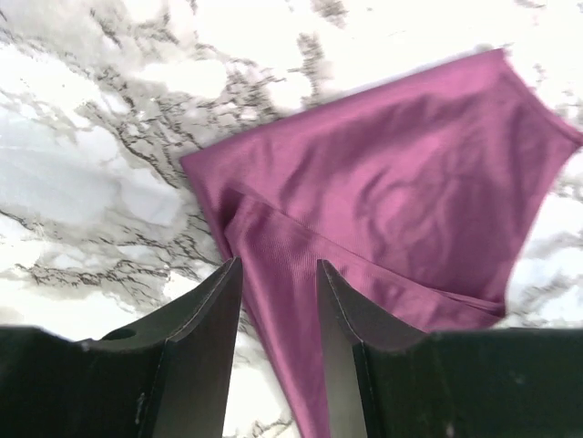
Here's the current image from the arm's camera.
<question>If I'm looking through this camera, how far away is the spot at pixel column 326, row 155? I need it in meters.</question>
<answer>Around 0.216 m.</answer>
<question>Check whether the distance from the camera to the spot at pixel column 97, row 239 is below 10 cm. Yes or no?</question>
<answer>No</answer>
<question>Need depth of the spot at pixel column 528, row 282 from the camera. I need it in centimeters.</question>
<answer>It's roughly 37.1 cm from the lens.</answer>
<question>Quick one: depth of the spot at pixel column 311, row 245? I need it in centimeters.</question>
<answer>It's about 22.7 cm away.</answer>
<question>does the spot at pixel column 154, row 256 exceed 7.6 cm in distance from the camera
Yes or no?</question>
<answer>Yes</answer>
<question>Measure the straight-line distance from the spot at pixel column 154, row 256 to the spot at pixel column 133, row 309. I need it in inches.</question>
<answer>approx 1.2 in</answer>
